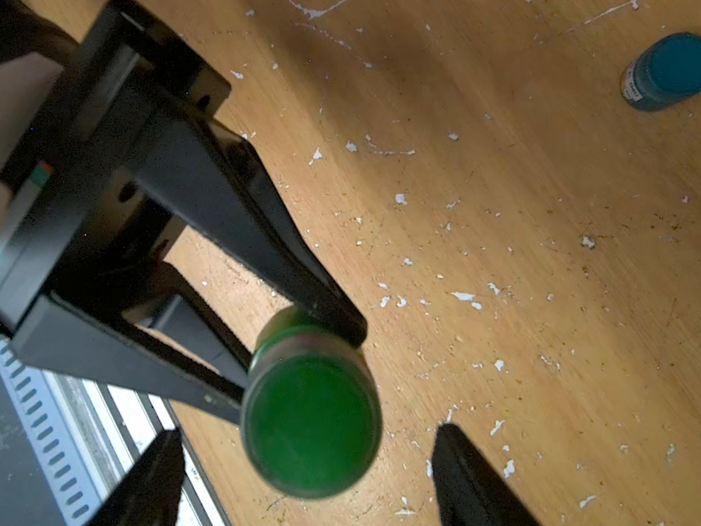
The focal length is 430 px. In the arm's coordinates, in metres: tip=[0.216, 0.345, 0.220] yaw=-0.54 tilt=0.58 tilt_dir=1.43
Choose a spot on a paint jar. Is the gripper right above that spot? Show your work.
Paint jar: pixel (670, 71)
Spot straight below the gripper: (299, 451)
Gap right in the picture ~ 0.160 m
Gap up in the picture ~ 0.128 m
Picture right, in the arm's axes = (cos(yaw), sin(yaw)) = (cos(-0.54), sin(-0.54)) = (0.858, -0.514)
Picture up, in the arm's axes = (-sin(yaw), cos(yaw)) = (0.514, 0.858)
Move = gap right * picture right + gap up * picture up = 0.160 * (0.858, -0.514) + 0.128 * (0.514, 0.858) = (0.203, 0.028) m
New position = tip + move = (0.216, 0.345) + (0.203, 0.028) = (0.419, 0.373) m
Length of the move = sqrt(0.203**2 + 0.028**2) = 0.205 m
Lined up (within 0.02 m)? 0.205 >= 0.02, so no
